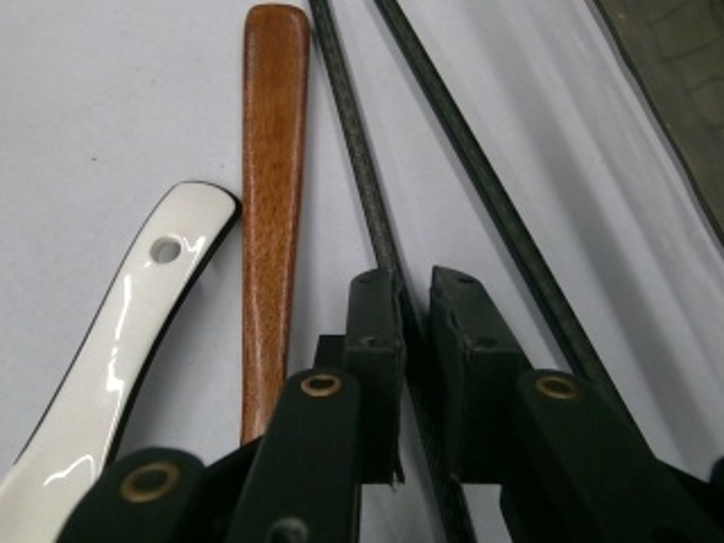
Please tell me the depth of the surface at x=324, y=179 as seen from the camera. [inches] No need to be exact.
It's about 5 in away.
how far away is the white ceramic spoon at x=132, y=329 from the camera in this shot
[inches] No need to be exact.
Depth: 4 in.
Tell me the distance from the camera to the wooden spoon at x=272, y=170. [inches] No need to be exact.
4 in from the camera.
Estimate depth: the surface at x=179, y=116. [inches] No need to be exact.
It's 5 in away.
